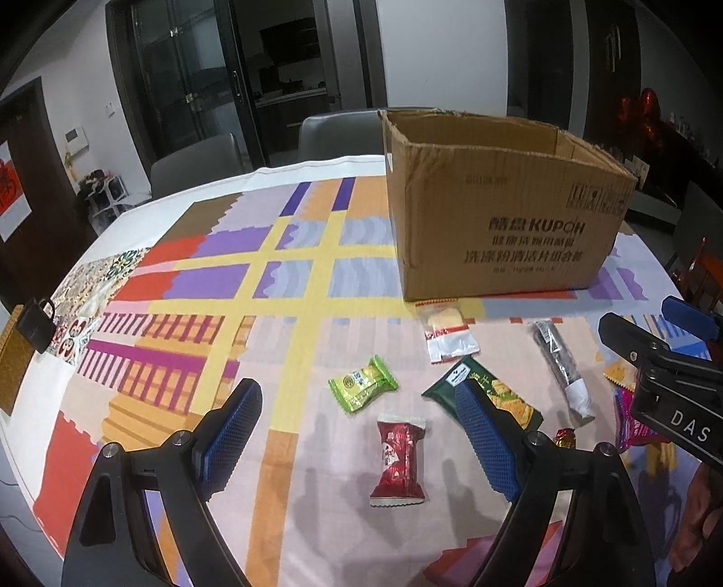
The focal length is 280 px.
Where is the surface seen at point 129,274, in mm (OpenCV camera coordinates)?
(-431, -61, 390)

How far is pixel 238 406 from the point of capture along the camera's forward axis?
0.294 ft

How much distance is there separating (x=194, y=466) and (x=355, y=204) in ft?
1.347

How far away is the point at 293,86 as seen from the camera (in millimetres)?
2569

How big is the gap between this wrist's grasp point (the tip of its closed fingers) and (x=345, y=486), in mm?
95

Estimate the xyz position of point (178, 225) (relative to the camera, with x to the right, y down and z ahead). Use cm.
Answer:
(-37.8, -17.1, 47.9)

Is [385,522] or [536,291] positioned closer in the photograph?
[385,522]

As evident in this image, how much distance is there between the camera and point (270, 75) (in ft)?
8.273

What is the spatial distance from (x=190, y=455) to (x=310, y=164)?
64.8 cm

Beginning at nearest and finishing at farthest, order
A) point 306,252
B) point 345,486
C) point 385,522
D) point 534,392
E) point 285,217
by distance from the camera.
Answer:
1. point 385,522
2. point 345,486
3. point 534,392
4. point 306,252
5. point 285,217

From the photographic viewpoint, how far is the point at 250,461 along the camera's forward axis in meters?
0.178

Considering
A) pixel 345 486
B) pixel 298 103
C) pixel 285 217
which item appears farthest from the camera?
pixel 298 103

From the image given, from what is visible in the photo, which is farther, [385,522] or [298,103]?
[298,103]

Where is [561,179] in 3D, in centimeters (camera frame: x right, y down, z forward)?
(15.4, -9.7, 15.2)

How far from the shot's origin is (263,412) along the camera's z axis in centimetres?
20.5

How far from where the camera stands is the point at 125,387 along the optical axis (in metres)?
0.228

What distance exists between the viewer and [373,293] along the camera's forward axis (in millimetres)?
280

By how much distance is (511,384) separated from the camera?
19.6 cm

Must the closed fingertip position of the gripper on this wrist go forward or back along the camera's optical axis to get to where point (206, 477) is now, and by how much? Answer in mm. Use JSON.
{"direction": "back", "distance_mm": 71}

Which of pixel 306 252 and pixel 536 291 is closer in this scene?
pixel 536 291

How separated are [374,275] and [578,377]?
22.6cm

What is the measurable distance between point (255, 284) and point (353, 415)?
196mm

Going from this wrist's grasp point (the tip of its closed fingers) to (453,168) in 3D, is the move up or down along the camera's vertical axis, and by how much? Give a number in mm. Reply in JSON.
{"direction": "up", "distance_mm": 126}

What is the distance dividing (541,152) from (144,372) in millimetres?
549

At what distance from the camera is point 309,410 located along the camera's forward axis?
20.5 centimetres

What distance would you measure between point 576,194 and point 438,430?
0.217 metres

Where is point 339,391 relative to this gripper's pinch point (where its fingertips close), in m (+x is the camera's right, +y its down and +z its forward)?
(-0.014, 0.030, 0.075)
